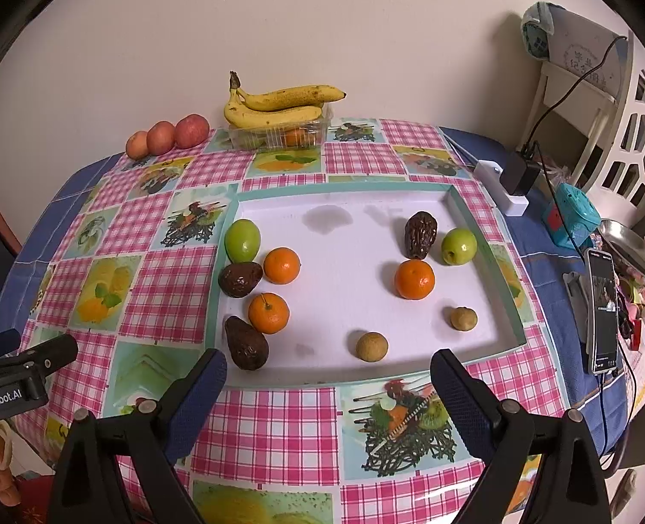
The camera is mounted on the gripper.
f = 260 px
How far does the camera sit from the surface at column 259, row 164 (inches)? 15.5 in
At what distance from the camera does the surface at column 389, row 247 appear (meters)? 0.286 m
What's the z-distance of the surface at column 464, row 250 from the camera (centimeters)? 24.4 cm
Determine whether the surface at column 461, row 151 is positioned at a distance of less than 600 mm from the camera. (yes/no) yes
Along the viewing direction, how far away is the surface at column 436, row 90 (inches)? 17.7 in
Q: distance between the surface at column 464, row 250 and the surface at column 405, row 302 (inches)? 3.3 in
